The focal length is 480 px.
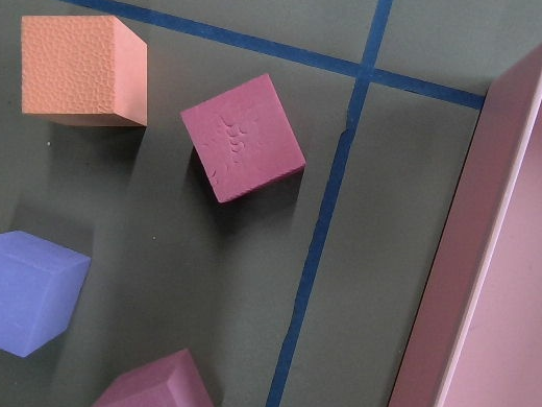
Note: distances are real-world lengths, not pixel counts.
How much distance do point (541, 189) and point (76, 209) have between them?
0.343m

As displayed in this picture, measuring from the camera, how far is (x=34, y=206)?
368 mm

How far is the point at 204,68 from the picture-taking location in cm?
35.6

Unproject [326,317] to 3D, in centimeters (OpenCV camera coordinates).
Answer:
(4.2, 8.5, 36.0)

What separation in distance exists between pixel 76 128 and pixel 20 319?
0.142 meters

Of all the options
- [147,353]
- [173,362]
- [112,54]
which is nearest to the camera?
[112,54]

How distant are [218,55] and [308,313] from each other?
0.663ft

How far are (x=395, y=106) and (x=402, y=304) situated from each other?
0.145 m

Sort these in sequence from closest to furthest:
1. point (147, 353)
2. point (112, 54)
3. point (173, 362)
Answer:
point (112, 54) → point (173, 362) → point (147, 353)

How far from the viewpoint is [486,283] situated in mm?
351

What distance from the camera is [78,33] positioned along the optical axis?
0.300 meters

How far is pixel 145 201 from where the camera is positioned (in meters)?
0.363

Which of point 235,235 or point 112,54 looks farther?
point 235,235

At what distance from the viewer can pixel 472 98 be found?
348mm

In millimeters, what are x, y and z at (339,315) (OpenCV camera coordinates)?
(51, 84, 359)

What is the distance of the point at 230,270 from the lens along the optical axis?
14.25 inches

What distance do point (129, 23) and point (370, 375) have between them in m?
0.317

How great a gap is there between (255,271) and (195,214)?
62 mm

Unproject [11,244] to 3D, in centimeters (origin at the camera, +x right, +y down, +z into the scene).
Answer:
(-17.7, 2.8, 33.1)

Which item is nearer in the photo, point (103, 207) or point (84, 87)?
point (84, 87)

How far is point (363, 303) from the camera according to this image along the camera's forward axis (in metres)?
0.358

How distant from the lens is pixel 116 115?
31.0 centimetres
